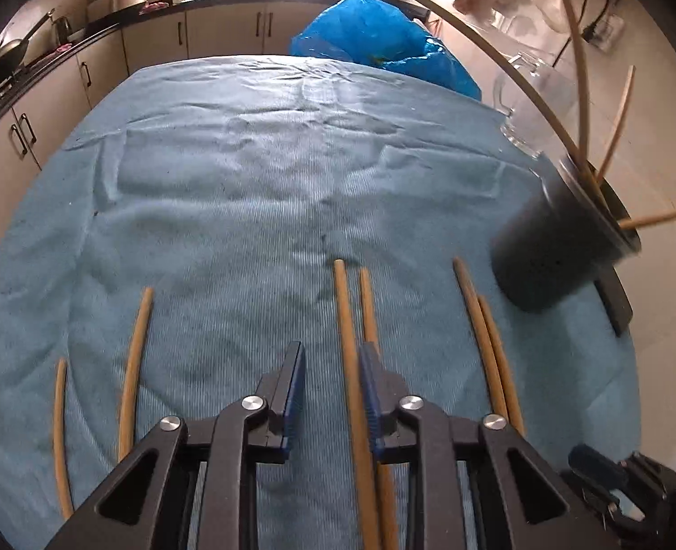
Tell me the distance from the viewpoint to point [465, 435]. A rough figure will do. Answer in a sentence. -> I'd say 6 cm.
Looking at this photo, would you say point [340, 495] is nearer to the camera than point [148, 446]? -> nope
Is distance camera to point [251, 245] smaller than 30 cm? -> yep
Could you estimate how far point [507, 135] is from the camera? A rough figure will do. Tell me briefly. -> About 33 cm.
